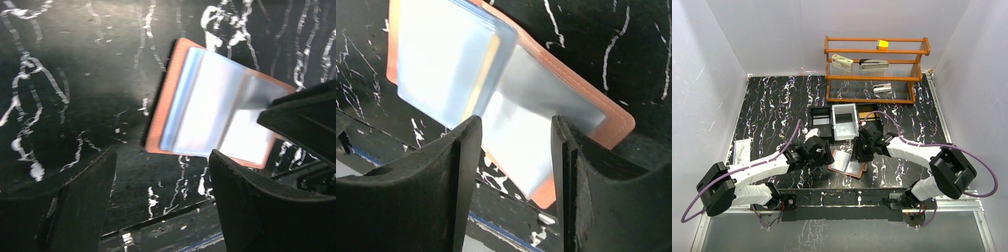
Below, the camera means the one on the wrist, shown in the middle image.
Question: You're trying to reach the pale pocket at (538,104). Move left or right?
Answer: Right, I think.

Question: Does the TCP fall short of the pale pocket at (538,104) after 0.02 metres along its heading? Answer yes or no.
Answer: no

